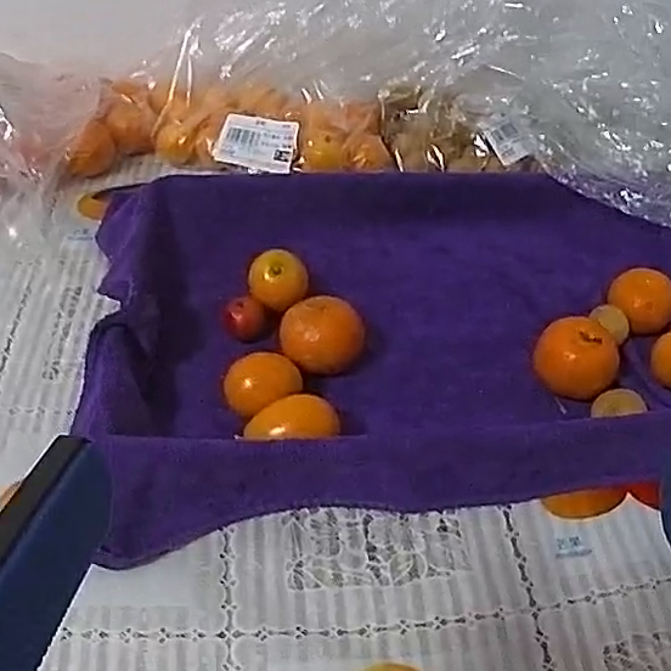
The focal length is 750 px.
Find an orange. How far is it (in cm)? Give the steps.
Position in the image: (323, 334)
Edge pixels: (293, 308), (354, 361)
Apparent span = √((354 − 293)² + (361 − 308)²) = 81 px
True span ≈ 3.9 cm
Distance = focal length × true span ÷ apparent span = 750 × 3.9 ÷ 81 = 36.1 cm
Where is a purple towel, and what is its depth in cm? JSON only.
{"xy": [437, 274], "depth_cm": 44.5}
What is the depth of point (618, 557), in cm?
30.0
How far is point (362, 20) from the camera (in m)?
0.54
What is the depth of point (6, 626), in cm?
7.1
